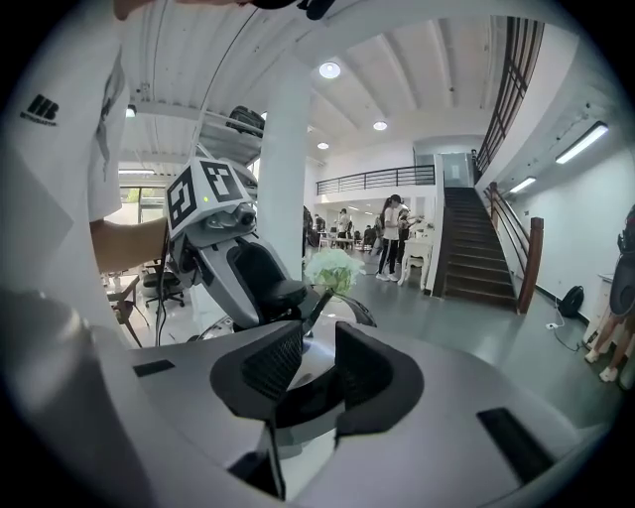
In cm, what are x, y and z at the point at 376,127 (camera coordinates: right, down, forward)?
(225.2, -479.5, 477.9)

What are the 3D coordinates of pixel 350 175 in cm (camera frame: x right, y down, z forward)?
(144.3, -340.7, 647.2)

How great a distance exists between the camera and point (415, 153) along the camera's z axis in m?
4.92

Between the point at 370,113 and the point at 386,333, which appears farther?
the point at 370,113

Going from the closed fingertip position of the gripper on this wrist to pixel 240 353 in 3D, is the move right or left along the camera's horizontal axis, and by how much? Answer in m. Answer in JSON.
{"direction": "left", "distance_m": 0.029}

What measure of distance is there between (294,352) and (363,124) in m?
7.98

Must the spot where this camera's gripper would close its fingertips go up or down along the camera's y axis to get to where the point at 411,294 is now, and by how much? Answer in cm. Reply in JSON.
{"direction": "down", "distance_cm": 64.2}

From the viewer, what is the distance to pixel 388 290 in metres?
2.26

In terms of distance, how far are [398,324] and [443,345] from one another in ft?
1.63

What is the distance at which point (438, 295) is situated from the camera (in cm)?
180.9

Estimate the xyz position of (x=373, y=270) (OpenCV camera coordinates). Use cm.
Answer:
(125.3, 50.0, 335.4)

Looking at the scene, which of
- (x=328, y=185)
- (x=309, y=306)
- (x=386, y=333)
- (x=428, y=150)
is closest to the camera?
(x=386, y=333)

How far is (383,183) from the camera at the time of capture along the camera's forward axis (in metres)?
5.84

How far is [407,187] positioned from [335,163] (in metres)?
3.53

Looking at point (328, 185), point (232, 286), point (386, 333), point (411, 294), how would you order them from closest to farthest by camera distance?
point (386, 333), point (232, 286), point (411, 294), point (328, 185)

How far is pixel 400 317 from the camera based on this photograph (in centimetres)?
150.6

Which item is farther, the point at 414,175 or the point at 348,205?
the point at 348,205

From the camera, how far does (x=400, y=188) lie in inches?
212.74

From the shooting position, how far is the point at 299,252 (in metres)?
1.06

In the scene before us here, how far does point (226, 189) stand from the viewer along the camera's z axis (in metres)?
0.15

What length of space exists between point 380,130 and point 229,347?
7813 millimetres

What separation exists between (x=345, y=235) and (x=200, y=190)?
5580mm

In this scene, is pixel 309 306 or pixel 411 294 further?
pixel 411 294

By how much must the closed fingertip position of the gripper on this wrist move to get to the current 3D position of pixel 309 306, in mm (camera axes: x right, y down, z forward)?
(-4, 8, 47)

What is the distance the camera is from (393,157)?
538.9 cm

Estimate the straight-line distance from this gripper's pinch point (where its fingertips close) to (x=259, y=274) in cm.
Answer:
12.1

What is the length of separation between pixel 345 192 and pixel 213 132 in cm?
644.4
